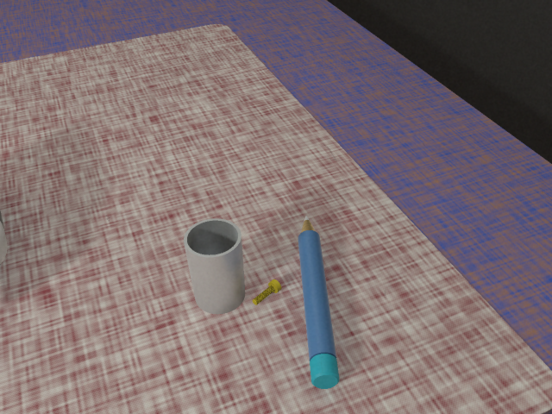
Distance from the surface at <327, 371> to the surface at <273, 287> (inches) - 3 inches
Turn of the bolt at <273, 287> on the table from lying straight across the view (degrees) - 46°
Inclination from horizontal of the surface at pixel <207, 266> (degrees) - 89°
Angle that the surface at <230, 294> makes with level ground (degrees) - 89°
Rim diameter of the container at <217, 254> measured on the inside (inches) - 1 inch
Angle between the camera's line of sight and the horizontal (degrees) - 39°
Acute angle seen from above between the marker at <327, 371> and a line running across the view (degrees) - 88°
